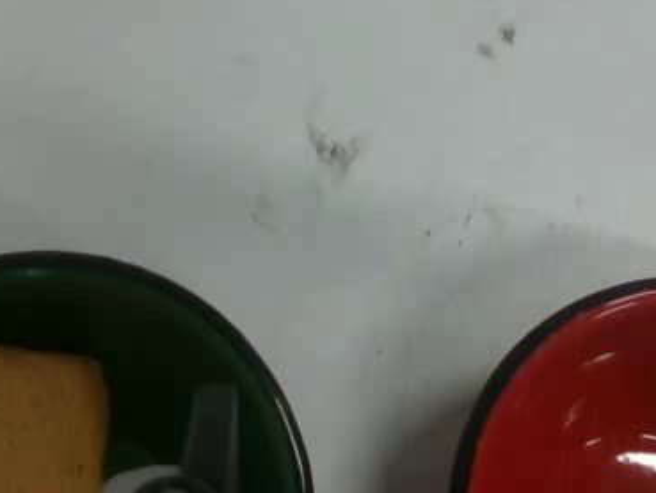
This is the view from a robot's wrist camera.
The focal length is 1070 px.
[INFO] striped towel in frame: No.
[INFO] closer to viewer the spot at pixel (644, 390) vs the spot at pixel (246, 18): The spot at pixel (644, 390).
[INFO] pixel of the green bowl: (175, 356)
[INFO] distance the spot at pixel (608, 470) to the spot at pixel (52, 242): 20.8 centimetres.
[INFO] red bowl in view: Yes.
